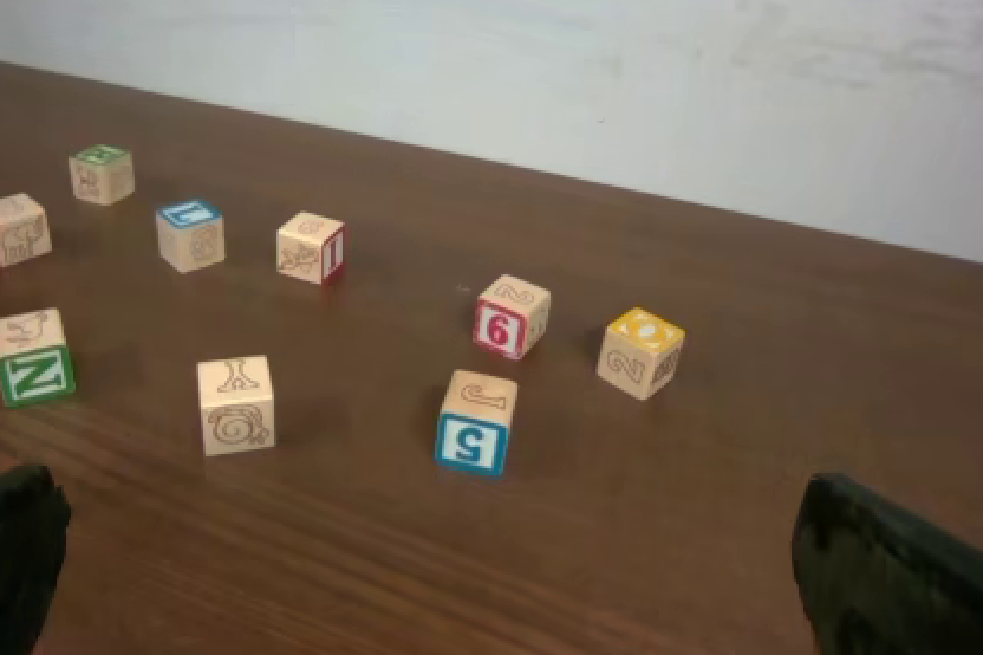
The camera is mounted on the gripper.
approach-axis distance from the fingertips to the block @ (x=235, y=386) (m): 0.199
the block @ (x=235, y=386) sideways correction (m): left 0.083
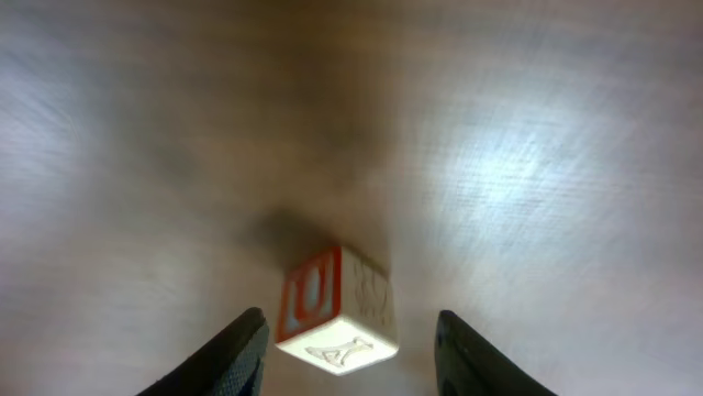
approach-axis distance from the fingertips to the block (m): 0.007
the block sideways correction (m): left 0.004
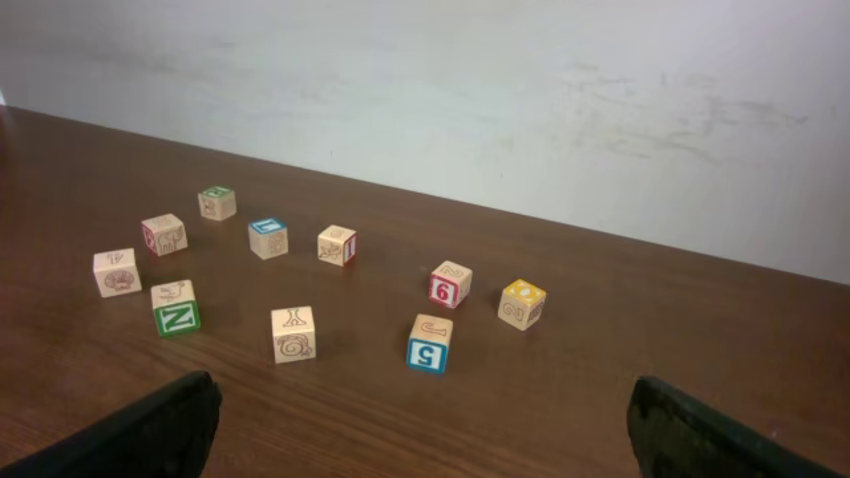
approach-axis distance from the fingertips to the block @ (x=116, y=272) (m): 0.250
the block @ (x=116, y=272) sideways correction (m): left 0.266
